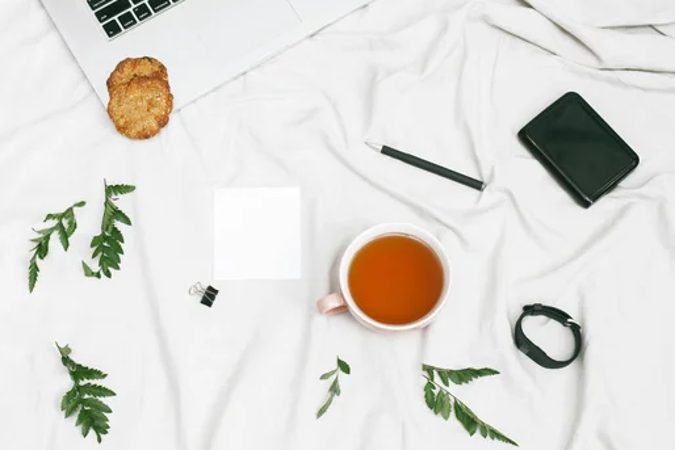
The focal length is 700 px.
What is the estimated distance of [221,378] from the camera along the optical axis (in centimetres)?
72

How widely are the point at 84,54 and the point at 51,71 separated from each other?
0.17 feet

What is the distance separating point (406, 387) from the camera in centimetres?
71

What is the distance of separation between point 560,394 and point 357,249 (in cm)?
26

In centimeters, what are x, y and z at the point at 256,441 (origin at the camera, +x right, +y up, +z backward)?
(-8, -22, -70)

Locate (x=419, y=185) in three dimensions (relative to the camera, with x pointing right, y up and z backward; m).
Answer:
(0.09, 0.04, -0.76)

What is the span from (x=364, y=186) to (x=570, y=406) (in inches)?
12.3

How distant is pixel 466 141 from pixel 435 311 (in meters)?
0.22

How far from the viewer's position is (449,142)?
0.77 metres

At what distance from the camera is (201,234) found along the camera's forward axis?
0.74 metres

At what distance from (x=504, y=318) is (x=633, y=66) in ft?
1.07

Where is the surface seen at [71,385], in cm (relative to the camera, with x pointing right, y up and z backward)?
(-27, -17, -71)

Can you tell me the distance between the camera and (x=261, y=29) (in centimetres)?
77

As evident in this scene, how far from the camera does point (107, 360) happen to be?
0.72 m

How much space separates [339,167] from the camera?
77 centimetres

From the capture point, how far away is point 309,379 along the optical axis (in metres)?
0.71

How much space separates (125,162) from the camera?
2.49 feet

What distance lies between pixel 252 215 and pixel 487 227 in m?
0.25
